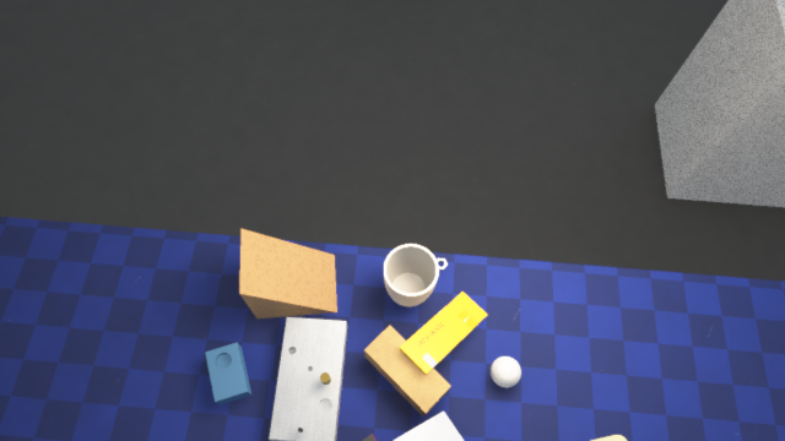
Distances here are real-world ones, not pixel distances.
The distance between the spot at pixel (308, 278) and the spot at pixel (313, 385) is 143 mm.
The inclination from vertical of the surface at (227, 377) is 90°.
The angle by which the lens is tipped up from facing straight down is 25°.
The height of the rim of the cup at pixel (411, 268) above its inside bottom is 78 mm.
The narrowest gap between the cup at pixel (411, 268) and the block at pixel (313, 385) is 68 mm.
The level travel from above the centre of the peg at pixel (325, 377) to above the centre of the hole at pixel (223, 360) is 138 mm.
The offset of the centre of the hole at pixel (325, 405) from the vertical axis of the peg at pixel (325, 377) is 32 mm.
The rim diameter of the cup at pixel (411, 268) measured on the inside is 66 mm.
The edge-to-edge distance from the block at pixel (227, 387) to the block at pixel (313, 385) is 36 mm.
